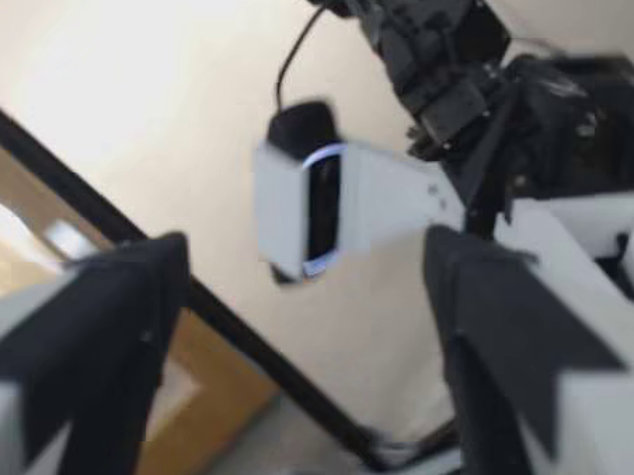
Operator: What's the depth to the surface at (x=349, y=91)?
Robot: 80.3 centimetres
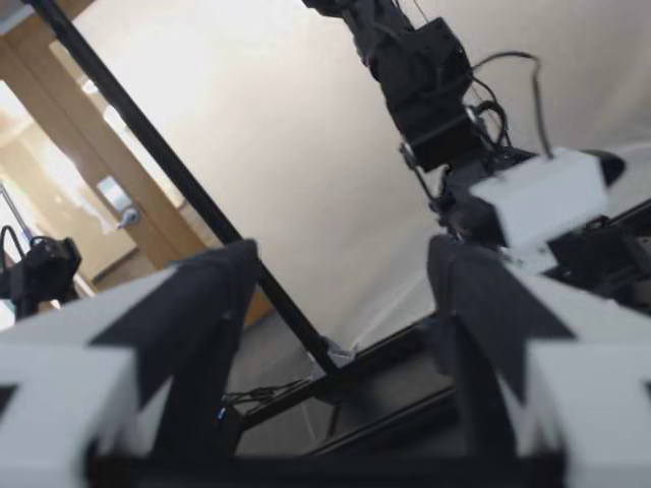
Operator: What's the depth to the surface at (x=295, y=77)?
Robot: 82.3 centimetres
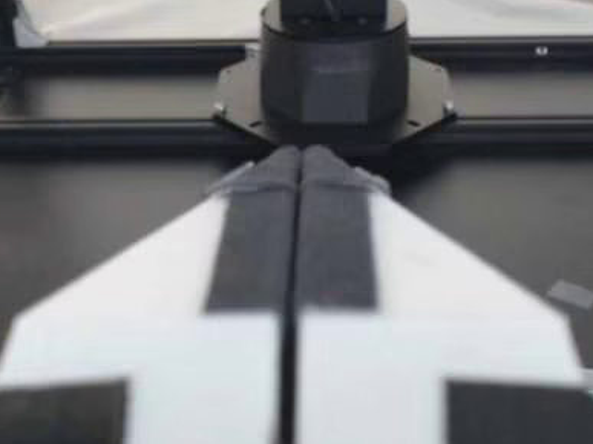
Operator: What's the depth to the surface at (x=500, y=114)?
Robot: 83.4 centimetres
